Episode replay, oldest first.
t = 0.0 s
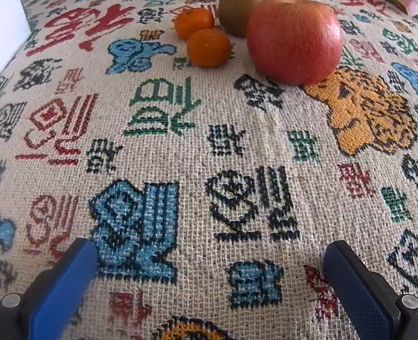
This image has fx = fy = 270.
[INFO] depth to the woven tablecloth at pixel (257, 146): 14.4 centimeters
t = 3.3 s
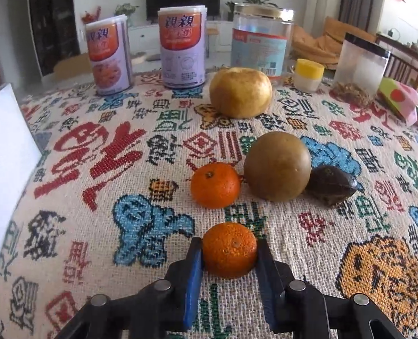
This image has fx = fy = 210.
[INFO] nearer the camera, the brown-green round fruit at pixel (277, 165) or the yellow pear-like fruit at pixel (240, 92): the brown-green round fruit
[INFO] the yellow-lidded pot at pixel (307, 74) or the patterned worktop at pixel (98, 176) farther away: the yellow-lidded pot
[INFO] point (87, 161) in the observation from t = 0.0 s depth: 14.1 centimeters
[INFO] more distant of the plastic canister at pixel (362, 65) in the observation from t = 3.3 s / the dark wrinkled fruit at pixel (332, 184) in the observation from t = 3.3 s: the plastic canister
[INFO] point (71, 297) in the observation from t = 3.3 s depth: 9.7 centimeters
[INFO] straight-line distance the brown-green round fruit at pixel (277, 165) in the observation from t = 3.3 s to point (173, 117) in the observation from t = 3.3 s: 14.5 centimeters
